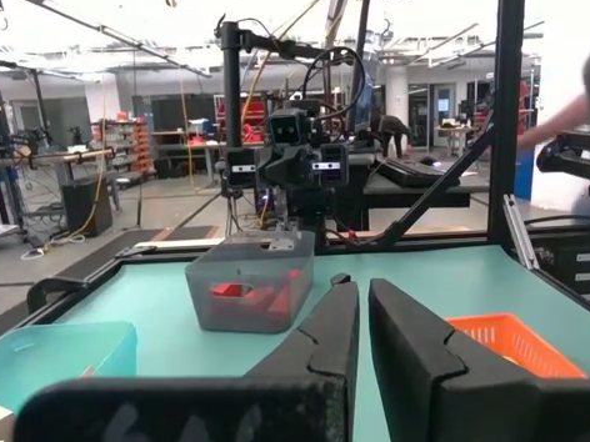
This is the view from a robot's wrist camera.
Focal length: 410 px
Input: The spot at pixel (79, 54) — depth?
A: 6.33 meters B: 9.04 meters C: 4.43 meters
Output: C
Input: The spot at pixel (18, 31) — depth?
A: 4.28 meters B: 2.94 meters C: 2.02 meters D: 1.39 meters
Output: A
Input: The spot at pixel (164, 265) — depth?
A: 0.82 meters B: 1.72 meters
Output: A
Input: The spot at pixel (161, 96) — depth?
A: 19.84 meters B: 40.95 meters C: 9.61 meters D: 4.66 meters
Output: D
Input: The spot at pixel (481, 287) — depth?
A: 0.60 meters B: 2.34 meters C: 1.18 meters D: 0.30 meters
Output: A
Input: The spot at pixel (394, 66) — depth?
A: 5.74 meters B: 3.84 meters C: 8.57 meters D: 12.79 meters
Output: B
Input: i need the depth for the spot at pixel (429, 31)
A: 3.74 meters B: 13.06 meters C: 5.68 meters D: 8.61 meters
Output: A
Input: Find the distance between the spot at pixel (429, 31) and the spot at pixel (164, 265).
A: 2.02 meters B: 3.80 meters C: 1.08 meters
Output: B
